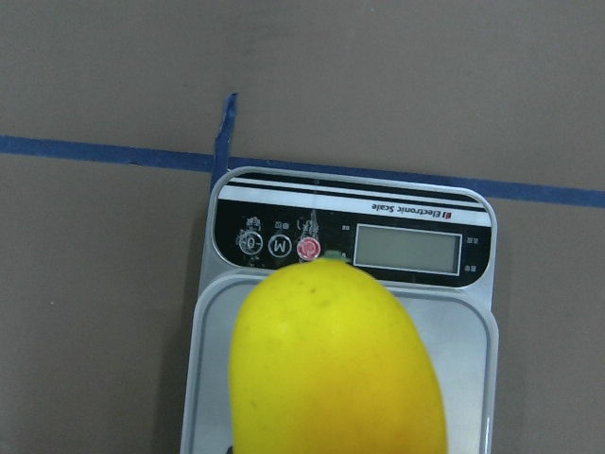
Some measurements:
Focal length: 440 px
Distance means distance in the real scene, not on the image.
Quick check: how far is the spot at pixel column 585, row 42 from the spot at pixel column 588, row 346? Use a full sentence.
Taking depth into account, the spot at pixel column 585, row 42 and the spot at pixel column 588, row 346 are 0.17 meters apart.
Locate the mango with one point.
column 341, row 369
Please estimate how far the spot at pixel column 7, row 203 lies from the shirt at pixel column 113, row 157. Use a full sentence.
I'd need a view that shows the shirt, and this one doesn't.
